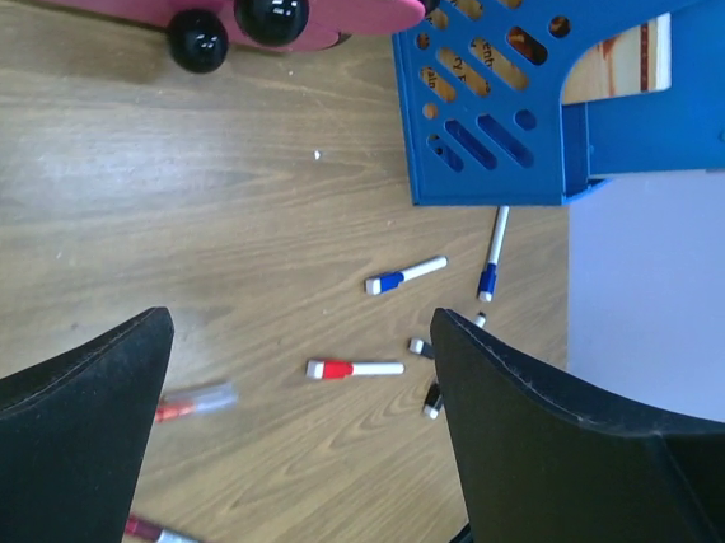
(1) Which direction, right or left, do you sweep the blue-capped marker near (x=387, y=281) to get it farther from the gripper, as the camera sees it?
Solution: right
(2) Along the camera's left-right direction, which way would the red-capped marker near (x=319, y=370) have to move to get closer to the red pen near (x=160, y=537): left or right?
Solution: left
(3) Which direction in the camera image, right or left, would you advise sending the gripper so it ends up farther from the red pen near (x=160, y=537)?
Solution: right
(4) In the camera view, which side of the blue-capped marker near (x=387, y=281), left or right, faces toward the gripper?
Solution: left
